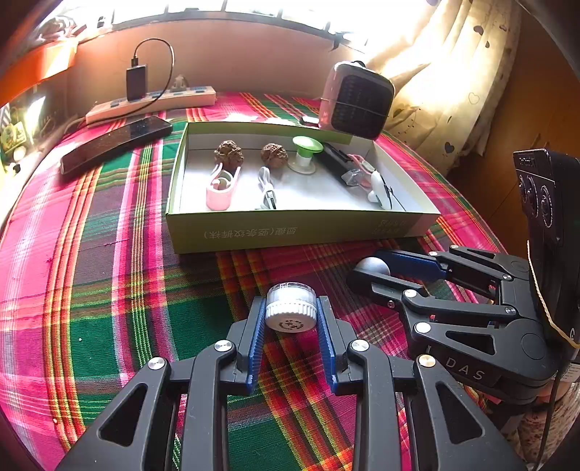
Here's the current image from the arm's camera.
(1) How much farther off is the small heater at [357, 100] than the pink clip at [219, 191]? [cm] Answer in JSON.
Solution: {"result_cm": 12.6}
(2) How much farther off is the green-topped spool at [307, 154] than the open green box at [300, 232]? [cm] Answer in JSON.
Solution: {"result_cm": 6.6}
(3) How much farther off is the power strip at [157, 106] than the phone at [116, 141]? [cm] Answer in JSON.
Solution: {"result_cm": 9.2}
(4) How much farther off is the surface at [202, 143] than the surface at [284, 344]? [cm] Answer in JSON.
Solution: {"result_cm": 9.4}
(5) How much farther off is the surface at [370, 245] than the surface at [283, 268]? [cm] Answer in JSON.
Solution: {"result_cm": 3.6}
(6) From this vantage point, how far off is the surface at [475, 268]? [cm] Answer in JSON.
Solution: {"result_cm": 11.3}
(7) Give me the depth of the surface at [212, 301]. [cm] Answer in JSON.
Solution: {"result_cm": 12.3}
